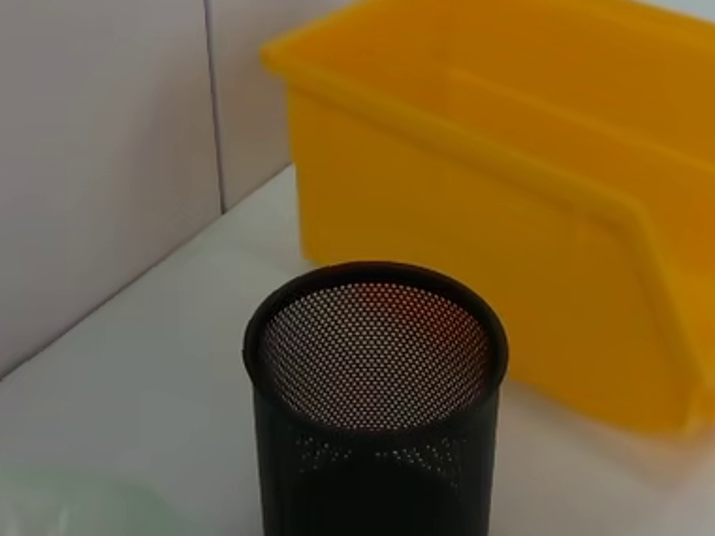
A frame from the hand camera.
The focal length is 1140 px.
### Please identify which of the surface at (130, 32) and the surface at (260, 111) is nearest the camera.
The surface at (130, 32)

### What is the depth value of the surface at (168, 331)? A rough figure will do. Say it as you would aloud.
Fifty-two centimetres

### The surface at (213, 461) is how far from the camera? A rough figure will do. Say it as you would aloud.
Forty-six centimetres

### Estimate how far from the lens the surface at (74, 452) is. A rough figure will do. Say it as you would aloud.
Forty-six centimetres

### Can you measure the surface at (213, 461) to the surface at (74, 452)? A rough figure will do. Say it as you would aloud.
Six centimetres

